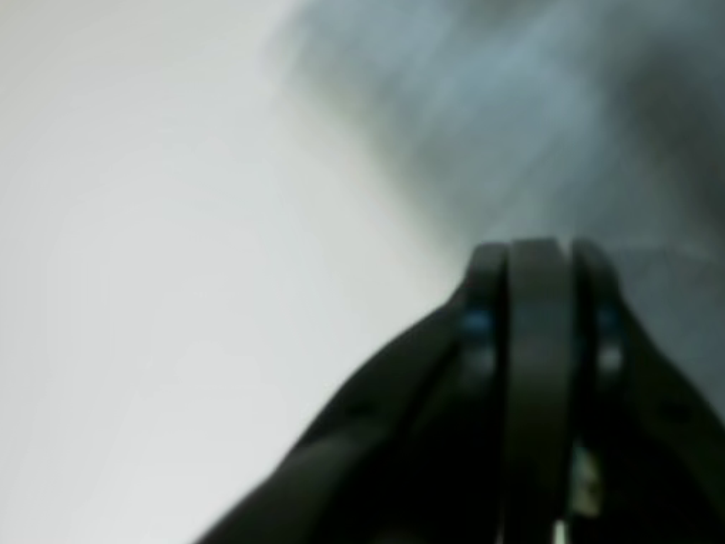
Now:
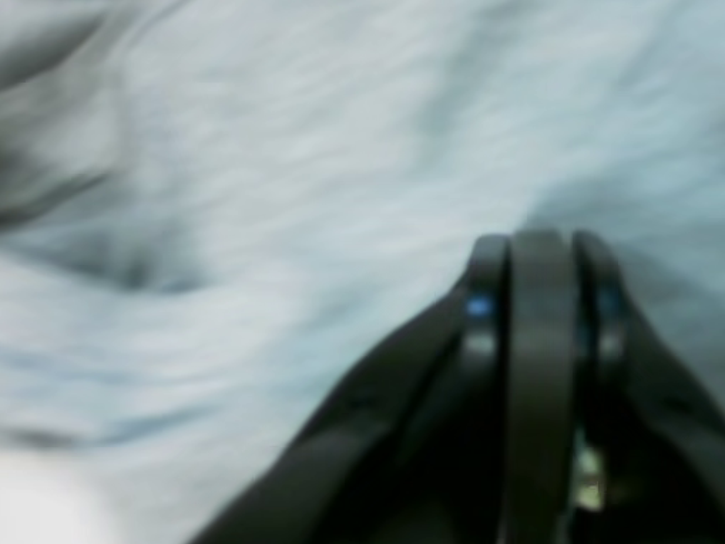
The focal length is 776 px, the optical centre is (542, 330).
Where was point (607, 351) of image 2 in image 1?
on the gripper
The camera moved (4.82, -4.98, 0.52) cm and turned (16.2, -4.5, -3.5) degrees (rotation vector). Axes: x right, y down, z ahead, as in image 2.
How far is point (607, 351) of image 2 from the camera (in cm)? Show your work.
Match in image 1: it moves with the camera, so can't triangulate
Depth by eye ≈ 9.5 cm
